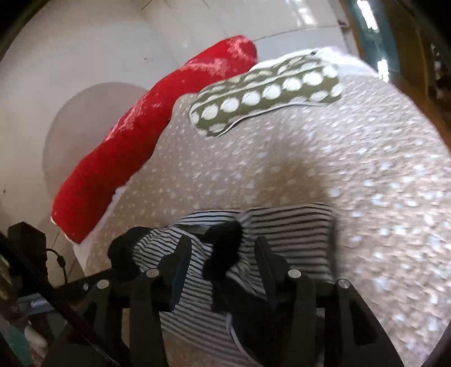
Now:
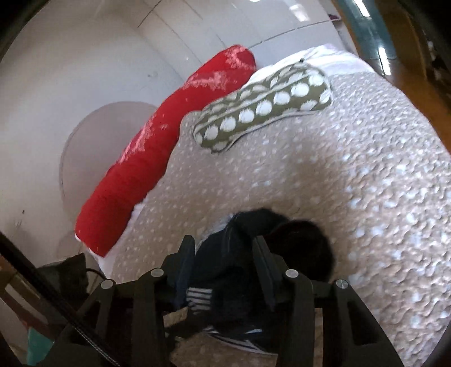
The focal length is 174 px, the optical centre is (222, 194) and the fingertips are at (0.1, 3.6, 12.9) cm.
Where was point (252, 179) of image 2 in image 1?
[255, 164]
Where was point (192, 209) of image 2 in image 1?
[182, 194]
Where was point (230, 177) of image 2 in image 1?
[229, 161]
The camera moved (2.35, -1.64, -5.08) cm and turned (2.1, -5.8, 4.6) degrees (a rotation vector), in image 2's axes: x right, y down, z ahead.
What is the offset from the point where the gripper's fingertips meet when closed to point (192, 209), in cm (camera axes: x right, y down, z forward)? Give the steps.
Match in image 1: (182, 194)
Lens distortion: small
Without the rotation = (182, 194) rotated by (-2.1, 5.8, -4.6) degrees = (201, 203)
Disparity in x = 201 - 192 = 9 px, too small to triangulate
Estimated depth ≈ 38.7 cm
Right of the camera = (x - centre x) · depth / focal length = (192 - 222) · 38.7 / 174 = -6.7 cm
Down from the camera = (y - centre y) · depth / focal length = (209 - 194) · 38.7 / 174 = 3.3 cm
Offset = (right, down, depth) - fingertips = (-6.7, 3.3, 38.7) - (0.1, 3.6, 12.9) = (-6.8, -0.3, 25.8) cm
Between the fingers? no
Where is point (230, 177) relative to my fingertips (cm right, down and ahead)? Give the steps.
Match in image 1: (229, 161)
Lens distortion: small
Without the rotation = (229, 161) rotated by (-2.1, 5.8, -4.6) degrees = (244, 166)
Disparity in x = 244 - 230 = 14 px
Pixels from centre = 244 - 222 = 22 px
Depth = (focal length · move right - pixels from centre · move ahead) / disparity = (174 · 2.35 - 22 · (-5.08)) / 14 = (408.9 - (-111.76)) / 14 = 520.66 / 14 = 37.2 cm
Right of the camera = (x - centre x) · depth / focal length = (230 - 222) · 37.2 / 174 = 1.7 cm
Down from the camera = (y - centre y) · depth / focal length = (177 - 194) · 37.2 / 174 = -3.6 cm
Offset = (right, down, depth) - fingertips = (1.7, -3.6, 37.2) - (0.1, 3.6, 12.9) = (1.6, -7.2, 24.3) cm
Between the fingers? no
